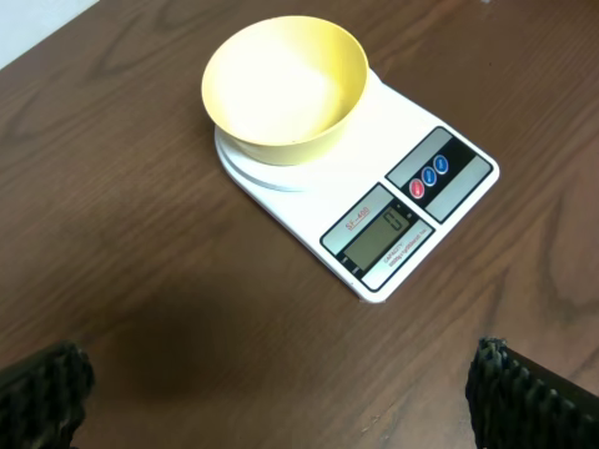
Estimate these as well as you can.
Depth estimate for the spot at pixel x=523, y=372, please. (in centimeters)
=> 8.2 centimeters
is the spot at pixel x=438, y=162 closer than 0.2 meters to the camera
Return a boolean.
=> false
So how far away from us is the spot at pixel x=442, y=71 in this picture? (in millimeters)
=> 383 millimeters
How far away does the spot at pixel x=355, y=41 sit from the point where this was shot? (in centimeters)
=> 29.0 centimeters
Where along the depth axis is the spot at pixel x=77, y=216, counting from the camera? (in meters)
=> 0.345 meters
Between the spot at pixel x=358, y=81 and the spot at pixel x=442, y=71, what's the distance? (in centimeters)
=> 13.5 centimeters
